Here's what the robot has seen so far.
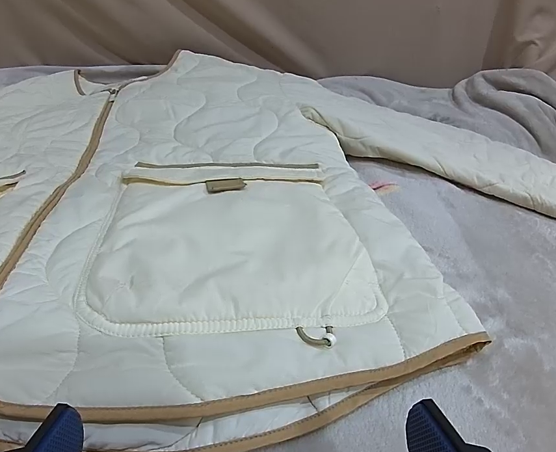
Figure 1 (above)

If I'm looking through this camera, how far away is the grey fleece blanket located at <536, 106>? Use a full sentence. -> Relative to the camera, the grey fleece blanket located at <536, 106> sits at a depth of 53.0 centimetres.
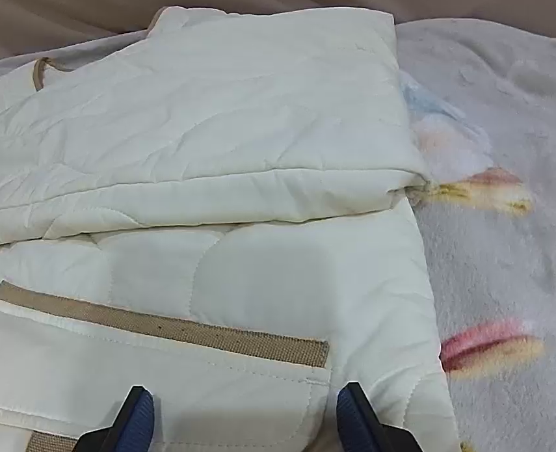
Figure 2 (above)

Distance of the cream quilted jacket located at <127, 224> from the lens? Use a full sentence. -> Looking through the camera, the cream quilted jacket located at <127, 224> is about 16.2 centimetres away.
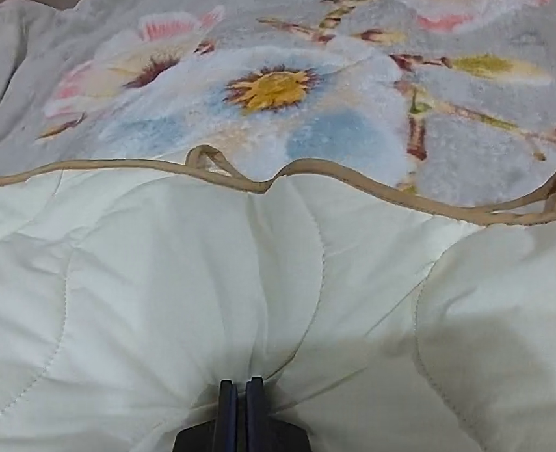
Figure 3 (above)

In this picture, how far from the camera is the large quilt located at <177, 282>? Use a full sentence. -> The camera is separated from the large quilt located at <177, 282> by 14.7 centimetres.
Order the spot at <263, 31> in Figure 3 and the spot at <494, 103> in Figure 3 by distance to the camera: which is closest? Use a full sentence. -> Comparing the spot at <263, 31> in Figure 3 with the spot at <494, 103> in Figure 3, the nearer to the camera is the spot at <494, 103> in Figure 3.
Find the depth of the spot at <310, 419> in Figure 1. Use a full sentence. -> Measured from the camera, the spot at <310, 419> in Figure 1 is 12.3 centimetres away.
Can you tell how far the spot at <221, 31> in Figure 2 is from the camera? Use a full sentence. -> Measured from the camera, the spot at <221, 31> in Figure 2 is 23.9 centimetres away.
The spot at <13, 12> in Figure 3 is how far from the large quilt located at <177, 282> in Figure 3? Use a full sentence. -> The segment joining the large quilt located at <177, 282> in Figure 3 and the spot at <13, 12> in Figure 3 has a length of 63.1 centimetres.
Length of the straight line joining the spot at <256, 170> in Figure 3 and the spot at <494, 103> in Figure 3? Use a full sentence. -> The distance separating the spot at <256, 170> in Figure 3 and the spot at <494, 103> in Figure 3 is roughly 15.4 centimetres.
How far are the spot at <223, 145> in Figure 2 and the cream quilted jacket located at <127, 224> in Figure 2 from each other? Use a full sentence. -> The Euclidean distance from the spot at <223, 145> in Figure 2 to the cream quilted jacket located at <127, 224> in Figure 2 measures 5.3 centimetres.
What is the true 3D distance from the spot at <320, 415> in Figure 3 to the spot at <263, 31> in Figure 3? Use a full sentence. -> The distance of the spot at <320, 415> in Figure 3 from the spot at <263, 31> in Figure 3 is about 30.2 centimetres.
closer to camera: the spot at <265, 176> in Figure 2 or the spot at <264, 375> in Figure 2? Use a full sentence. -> Between the spot at <265, 176> in Figure 2 and the spot at <264, 375> in Figure 2, the lens is nearest to the spot at <264, 375> in Figure 2.
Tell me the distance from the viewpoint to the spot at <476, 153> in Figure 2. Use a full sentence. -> The camera is separated from the spot at <476, 153> in Figure 2 by 20.0 centimetres.
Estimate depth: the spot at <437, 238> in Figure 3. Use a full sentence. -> The spot at <437, 238> in Figure 3 is at a depth of 14.4 centimetres.
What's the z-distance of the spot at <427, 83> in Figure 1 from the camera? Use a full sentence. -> The spot at <427, 83> in Figure 1 is at a depth of 66.7 centimetres.
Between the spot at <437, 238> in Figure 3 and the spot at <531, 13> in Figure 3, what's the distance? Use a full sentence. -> The real-world distance between the spot at <437, 238> in Figure 3 and the spot at <531, 13> in Figure 3 is approximately 25.1 centimetres.
